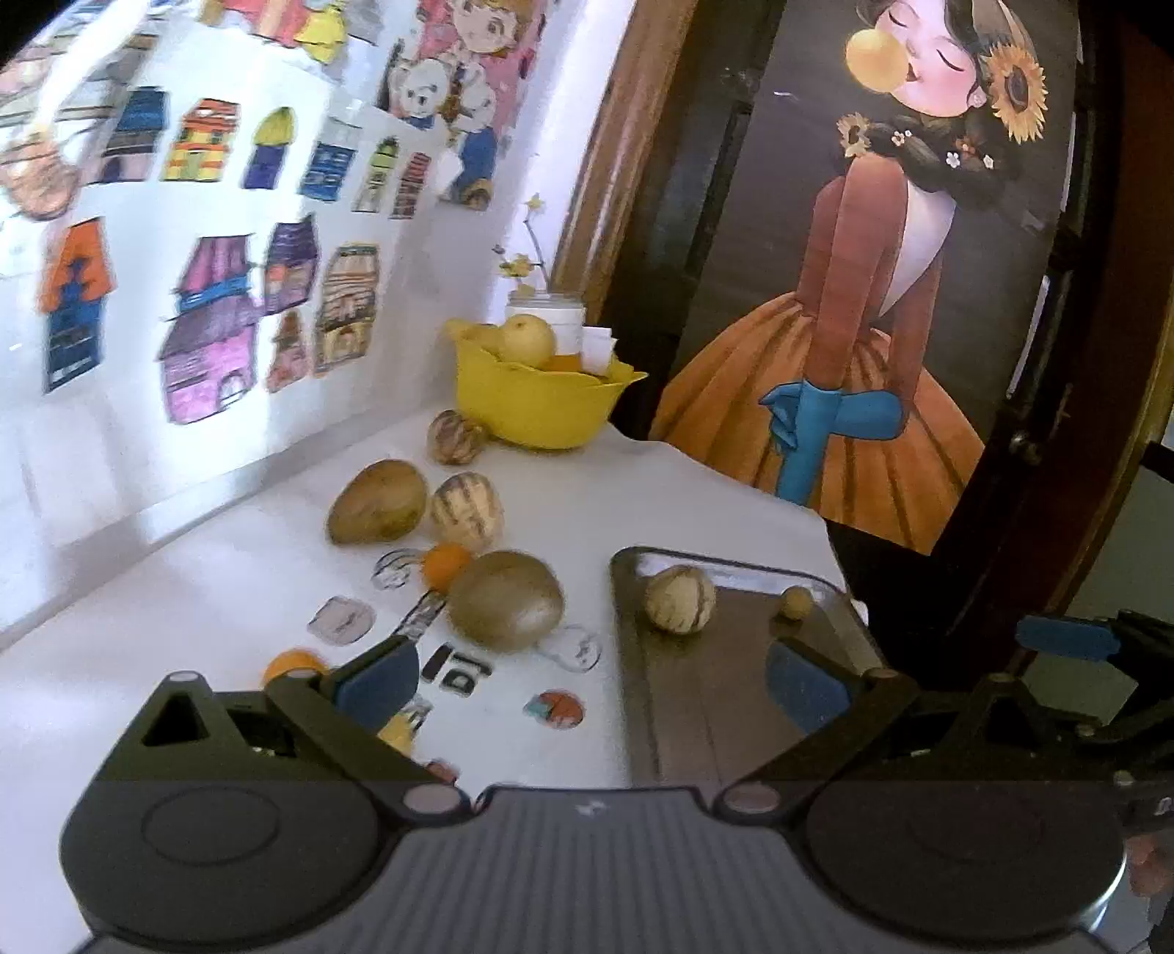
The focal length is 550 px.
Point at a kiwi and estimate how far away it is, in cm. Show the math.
Pixel: (507, 597)
Edges: (469, 638), (544, 563)
Apparent span = sqrt((544 - 469)**2 + (638 - 563)**2) = 106 px
Actual span ~ 5.8 cm
Distance from the camera = focal length * actual span / apparent span = 550 * 5.8 / 106 = 30.1 cm
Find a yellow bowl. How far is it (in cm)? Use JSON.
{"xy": [527, 405], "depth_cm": 51.6}
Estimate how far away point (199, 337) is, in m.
0.243
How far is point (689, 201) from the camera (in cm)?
75.9
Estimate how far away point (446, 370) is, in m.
0.597
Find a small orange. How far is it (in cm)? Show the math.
Pixel: (446, 561)
Edges: (427, 585), (459, 544)
Apparent span = sqrt((459 - 427)**2 + (585 - 544)**2) = 52 px
Actual span ~ 3.2 cm
Distance from the camera = focal length * actual span / apparent span = 550 * 3.2 / 52 = 33.8 cm
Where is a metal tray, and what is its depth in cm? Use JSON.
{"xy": [703, 723], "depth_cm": 28.6}
